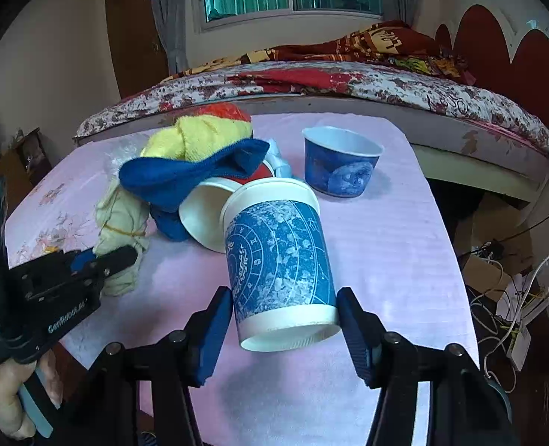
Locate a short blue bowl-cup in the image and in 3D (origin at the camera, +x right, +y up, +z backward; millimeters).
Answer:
[341,161], at (59, 55, -194)

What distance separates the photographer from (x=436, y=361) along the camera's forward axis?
5.7 centimetres

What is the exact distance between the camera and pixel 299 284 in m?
0.099

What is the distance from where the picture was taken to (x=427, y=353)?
6.2cm

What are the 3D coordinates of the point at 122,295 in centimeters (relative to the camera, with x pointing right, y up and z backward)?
(-14.3, -6.6, -17.3)

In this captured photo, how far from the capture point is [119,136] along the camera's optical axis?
64.8 centimetres

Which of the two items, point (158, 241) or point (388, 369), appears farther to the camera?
point (158, 241)

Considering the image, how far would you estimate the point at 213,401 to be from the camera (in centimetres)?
10.9

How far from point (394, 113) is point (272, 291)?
541 mm

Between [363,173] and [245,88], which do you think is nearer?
[363,173]

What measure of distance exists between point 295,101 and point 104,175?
46.4 cm

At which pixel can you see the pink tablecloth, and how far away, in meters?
[393, 236], 0.186 meters

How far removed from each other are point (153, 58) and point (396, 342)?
8.594 ft

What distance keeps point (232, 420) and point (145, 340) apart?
0.296ft

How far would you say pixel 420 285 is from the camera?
0.146 m

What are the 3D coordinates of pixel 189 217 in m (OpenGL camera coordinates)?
(-0.073, 0.005, -0.186)

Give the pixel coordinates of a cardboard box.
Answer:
(483, 277)

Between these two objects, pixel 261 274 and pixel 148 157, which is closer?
pixel 261 274

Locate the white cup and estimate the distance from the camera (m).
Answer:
[206,217], 0.184 m

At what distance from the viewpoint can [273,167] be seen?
22.6 cm

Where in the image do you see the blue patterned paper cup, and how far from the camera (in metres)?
(279,262), 0.106 metres

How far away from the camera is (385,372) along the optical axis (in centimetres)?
5.9
